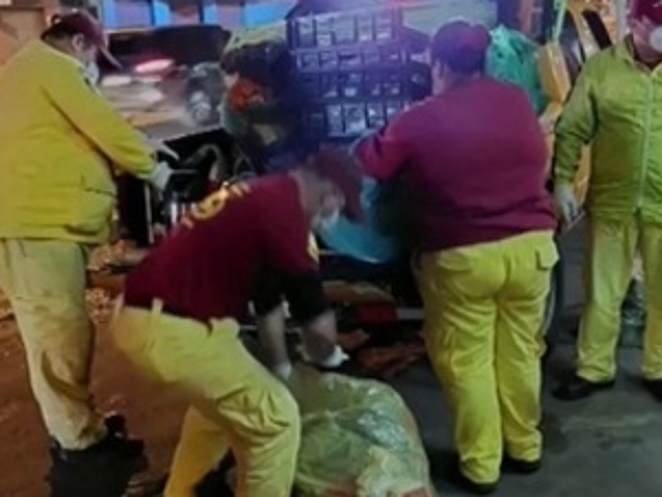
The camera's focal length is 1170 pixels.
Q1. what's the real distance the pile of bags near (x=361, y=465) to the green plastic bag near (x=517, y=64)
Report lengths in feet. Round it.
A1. 5 ft

